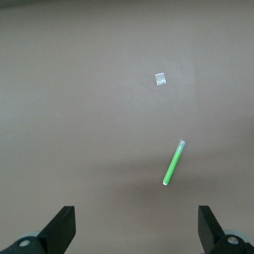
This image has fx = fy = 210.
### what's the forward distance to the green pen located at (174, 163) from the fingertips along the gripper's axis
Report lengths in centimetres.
40.3 cm.

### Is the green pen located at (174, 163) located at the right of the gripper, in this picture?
Yes.

